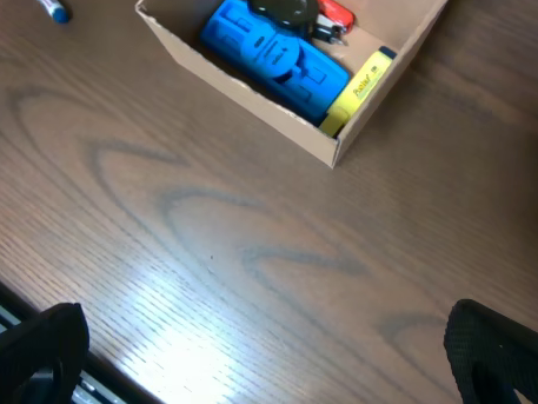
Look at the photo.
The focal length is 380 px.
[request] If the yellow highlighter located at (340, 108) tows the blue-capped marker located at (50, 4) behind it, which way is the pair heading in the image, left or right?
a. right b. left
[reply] a
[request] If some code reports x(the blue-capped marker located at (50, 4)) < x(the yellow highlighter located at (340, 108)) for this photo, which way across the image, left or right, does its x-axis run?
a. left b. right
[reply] b
